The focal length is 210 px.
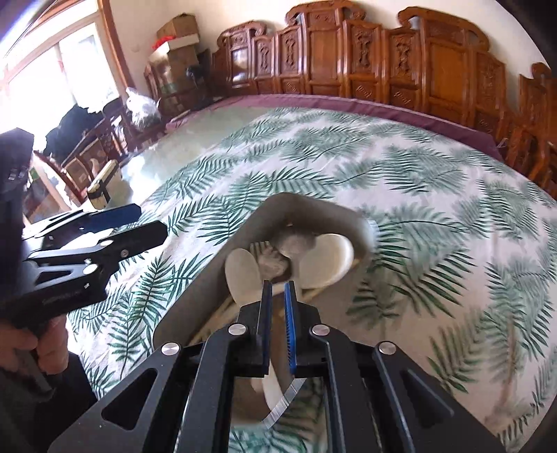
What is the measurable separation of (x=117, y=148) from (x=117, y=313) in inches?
45.48

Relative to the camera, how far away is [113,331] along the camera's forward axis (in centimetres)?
20.4

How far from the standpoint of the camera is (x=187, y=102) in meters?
1.387

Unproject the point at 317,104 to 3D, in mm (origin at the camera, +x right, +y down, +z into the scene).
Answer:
(201, -659, 924)

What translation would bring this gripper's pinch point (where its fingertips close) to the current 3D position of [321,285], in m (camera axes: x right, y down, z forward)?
(0.040, 0.011, 0.064)

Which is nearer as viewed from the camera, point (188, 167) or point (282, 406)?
point (282, 406)

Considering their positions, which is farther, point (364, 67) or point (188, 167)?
point (364, 67)

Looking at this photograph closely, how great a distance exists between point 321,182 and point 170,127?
146.2cm

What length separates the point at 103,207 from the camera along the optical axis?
0.431m

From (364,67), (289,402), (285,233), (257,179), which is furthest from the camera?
(364,67)

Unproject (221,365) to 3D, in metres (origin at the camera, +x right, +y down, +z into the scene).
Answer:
(-0.019, 0.043, 0.061)

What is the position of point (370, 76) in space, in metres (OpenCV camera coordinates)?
(0.496, -0.845, 0.829)

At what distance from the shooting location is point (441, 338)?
0.467 feet

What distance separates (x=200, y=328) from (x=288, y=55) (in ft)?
4.921

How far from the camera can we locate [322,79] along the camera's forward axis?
1008mm

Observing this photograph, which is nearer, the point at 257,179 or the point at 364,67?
the point at 257,179

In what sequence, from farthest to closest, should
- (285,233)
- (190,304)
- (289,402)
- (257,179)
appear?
1. (257,179)
2. (285,233)
3. (190,304)
4. (289,402)

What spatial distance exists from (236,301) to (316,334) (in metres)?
0.126

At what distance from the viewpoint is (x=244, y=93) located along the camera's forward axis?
1.388 meters

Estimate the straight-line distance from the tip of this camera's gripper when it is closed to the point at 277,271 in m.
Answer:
0.076

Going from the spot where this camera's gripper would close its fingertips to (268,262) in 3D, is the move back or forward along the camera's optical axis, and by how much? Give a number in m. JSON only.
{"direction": "forward", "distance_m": 0.080}

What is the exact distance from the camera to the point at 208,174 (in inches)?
15.61

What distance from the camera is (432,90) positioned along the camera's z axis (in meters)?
0.660

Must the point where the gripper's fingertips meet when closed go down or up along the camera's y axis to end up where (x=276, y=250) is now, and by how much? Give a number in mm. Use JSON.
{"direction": "up", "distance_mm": 21}

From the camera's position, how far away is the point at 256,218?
0.220 m

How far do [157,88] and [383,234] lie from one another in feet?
6.474

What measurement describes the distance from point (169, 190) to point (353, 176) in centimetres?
35.2
